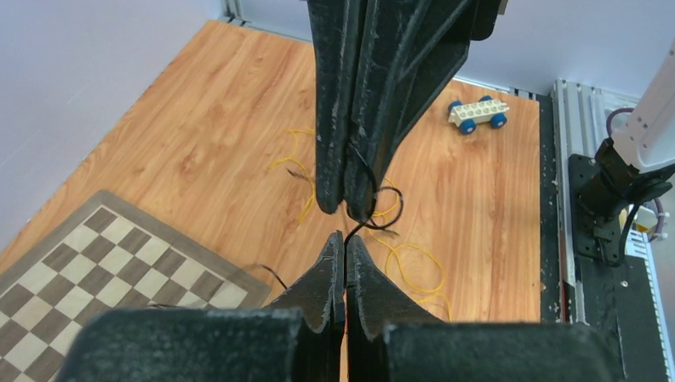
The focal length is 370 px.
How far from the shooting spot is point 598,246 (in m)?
0.53

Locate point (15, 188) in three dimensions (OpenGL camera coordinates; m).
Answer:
(-0.413, 0.003, -0.481)

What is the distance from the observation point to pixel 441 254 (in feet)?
1.71

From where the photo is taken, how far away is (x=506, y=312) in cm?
47.7

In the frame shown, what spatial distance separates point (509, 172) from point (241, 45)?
0.57 m

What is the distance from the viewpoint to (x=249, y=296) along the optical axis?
44.8 centimetres

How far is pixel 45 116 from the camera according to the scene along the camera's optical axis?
49.6 centimetres

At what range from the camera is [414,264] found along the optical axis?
20.06 inches

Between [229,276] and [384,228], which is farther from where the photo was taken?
[384,228]

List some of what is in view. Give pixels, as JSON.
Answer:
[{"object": "thin black cable", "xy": [396, 204]}]

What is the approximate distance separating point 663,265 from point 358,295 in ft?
2.16

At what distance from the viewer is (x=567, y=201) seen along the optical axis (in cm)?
57.8

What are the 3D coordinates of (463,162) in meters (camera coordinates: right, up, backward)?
(0.213, 0.049, -0.617)

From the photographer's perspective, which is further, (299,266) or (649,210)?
(649,210)

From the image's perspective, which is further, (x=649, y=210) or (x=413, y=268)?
(x=649, y=210)

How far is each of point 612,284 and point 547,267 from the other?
3.43 inches

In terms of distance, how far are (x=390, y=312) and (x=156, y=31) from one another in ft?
2.39

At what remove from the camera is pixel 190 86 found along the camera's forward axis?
67.9cm
